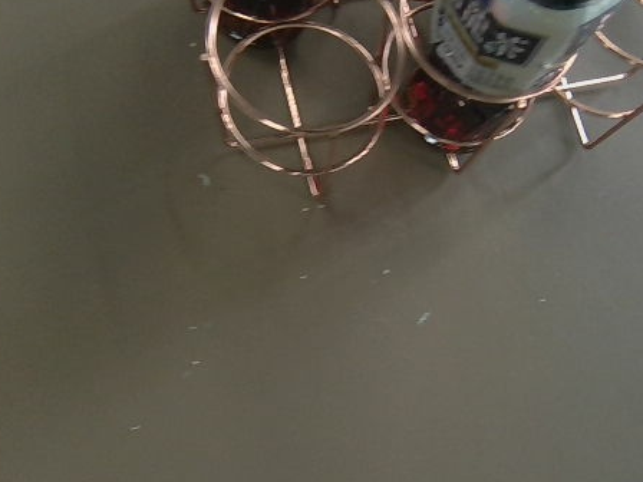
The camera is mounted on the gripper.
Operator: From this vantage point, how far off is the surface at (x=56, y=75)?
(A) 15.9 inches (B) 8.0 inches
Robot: (A) 15.9 inches
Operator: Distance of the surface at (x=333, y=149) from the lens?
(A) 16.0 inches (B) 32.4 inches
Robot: (A) 16.0 inches
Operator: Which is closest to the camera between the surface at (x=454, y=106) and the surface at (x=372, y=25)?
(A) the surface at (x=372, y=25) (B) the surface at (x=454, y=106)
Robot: (B) the surface at (x=454, y=106)
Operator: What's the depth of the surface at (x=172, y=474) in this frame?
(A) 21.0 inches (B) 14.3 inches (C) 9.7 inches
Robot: (B) 14.3 inches
